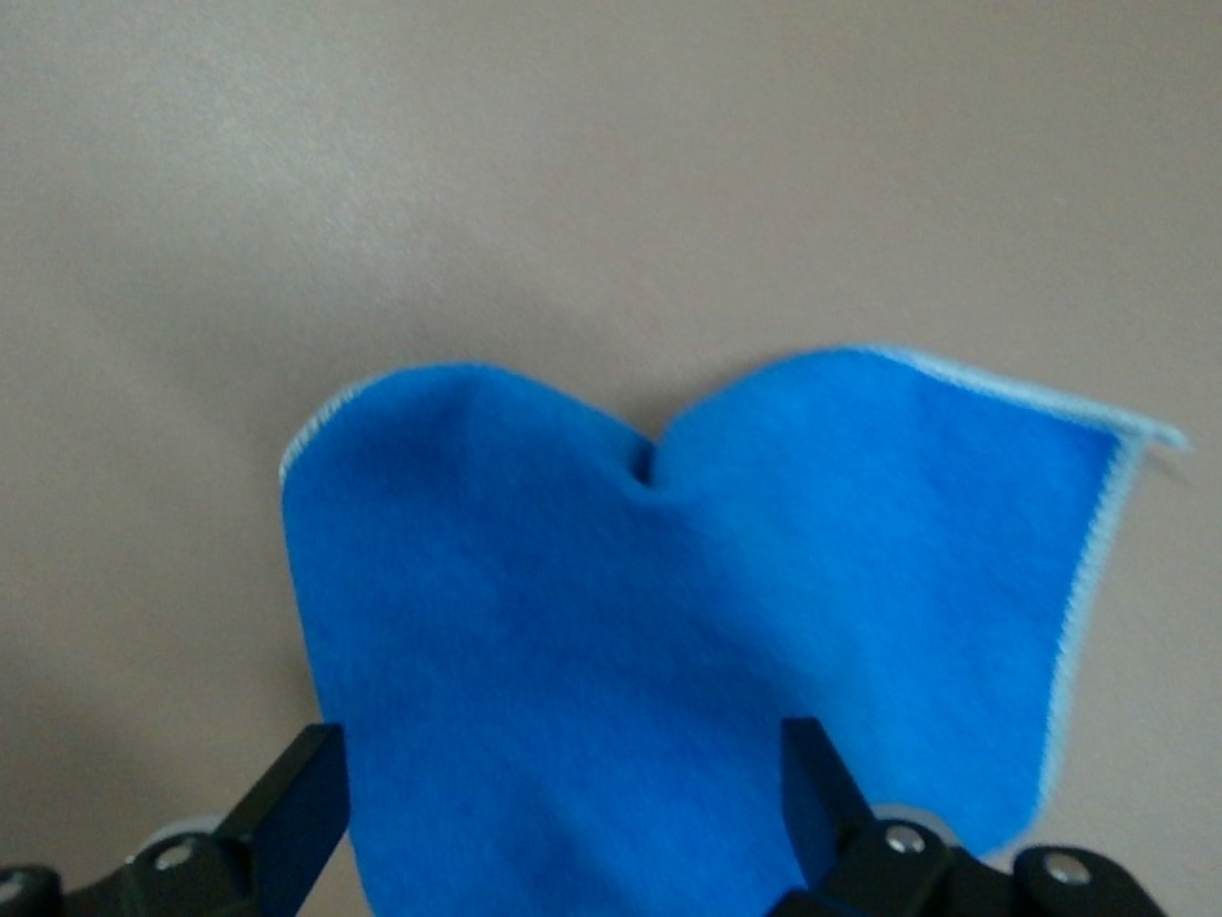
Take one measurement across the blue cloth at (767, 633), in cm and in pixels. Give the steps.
Real span ~ 21.2 cm
Edges: (310, 653), (1083, 620)
Span in pixels = sqrt((1083 - 310)**2 + (653 - 620)**2) = 774 px
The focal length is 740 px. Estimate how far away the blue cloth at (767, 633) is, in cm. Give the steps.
Depth = focal length * real span / span in pixels = 740 * 21.2 / 774 = 20.3 cm
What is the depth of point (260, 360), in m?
0.226
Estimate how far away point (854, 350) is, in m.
0.206
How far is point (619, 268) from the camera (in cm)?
21.7
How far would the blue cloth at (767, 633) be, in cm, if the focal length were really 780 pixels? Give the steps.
Depth = focal length * real span / span in pixels = 780 * 21.2 / 774 = 21.4 cm
